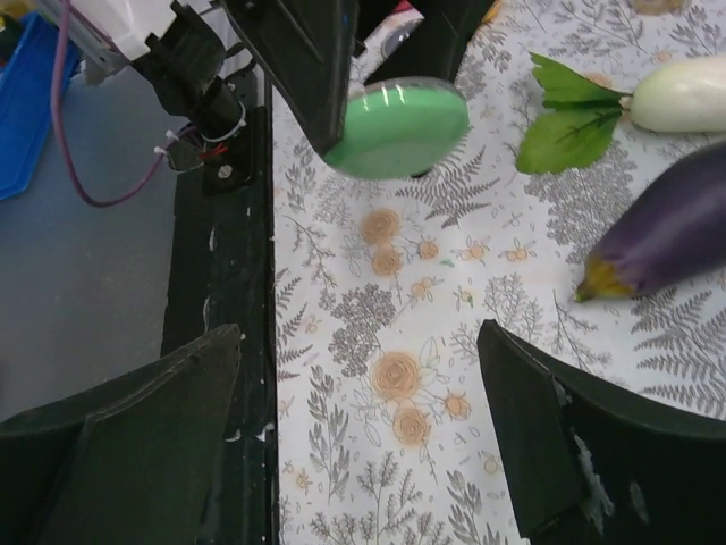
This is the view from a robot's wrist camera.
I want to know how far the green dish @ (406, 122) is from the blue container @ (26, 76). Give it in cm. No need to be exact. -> Best guess: 81 cm.
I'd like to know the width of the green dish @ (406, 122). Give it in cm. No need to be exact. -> About 6 cm, judging by the image.
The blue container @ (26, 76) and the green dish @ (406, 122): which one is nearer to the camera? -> The green dish is in front.
